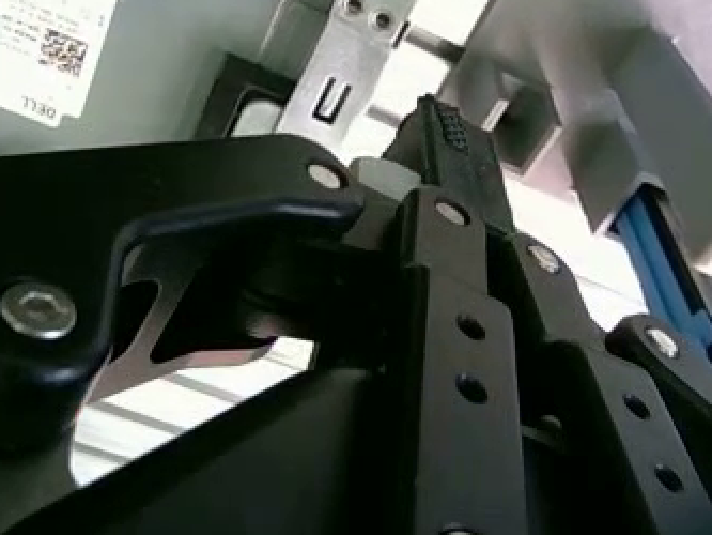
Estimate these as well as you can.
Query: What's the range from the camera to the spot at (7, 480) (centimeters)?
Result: 7.4 centimeters
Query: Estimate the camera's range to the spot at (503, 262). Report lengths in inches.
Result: 4.9 inches
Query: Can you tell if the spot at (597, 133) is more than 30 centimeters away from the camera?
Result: yes
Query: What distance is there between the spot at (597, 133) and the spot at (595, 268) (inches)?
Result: 3.2 inches
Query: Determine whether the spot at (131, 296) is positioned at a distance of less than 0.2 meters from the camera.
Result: yes
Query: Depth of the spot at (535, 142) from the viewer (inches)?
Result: 13.5 inches
